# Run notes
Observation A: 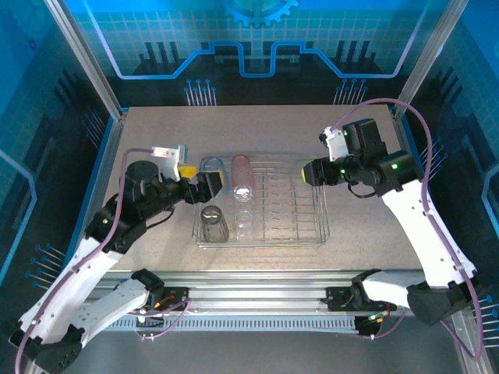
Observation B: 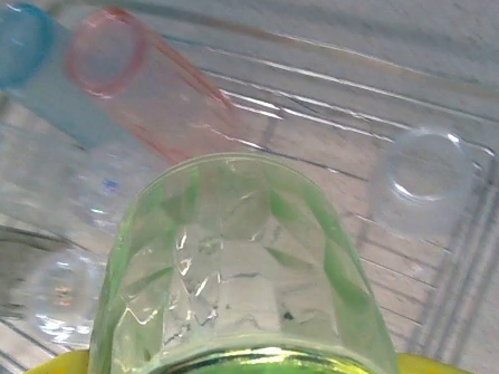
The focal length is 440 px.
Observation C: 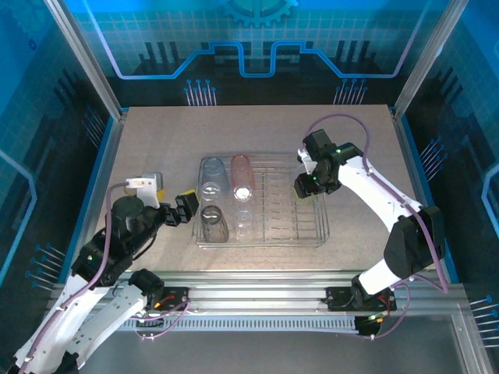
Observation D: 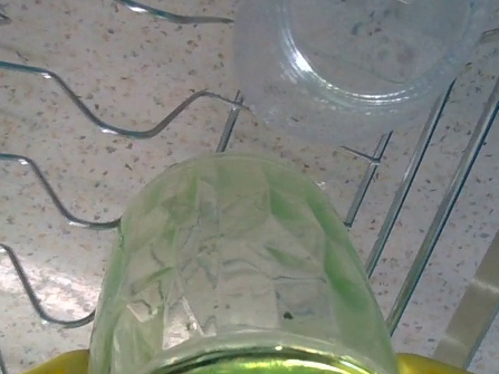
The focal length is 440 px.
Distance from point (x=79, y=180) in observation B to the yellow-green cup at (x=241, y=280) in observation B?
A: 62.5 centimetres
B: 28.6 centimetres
B

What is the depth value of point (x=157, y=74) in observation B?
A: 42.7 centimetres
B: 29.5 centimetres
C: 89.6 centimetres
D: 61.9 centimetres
B

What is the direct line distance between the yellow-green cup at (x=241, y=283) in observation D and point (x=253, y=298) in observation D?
0.4 centimetres

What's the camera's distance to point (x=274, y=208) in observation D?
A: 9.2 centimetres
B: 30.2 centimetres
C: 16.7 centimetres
A

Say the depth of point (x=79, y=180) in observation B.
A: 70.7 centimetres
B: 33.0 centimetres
B

